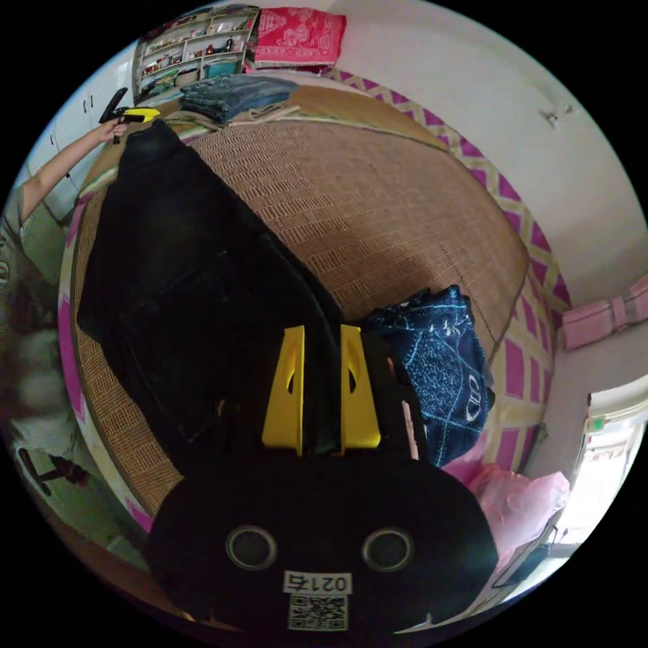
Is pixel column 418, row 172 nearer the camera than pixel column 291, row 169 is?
no

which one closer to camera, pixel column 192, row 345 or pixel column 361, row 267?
Pixel column 192, row 345 is closer.

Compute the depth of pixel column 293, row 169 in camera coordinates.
Depth: 13.4 inches.

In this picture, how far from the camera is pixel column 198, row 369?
Somewhere near 7.8 inches.

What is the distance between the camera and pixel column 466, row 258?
That's 17.4 inches.

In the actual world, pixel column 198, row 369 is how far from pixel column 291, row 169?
Roughly 17.2 inches in a straight line.

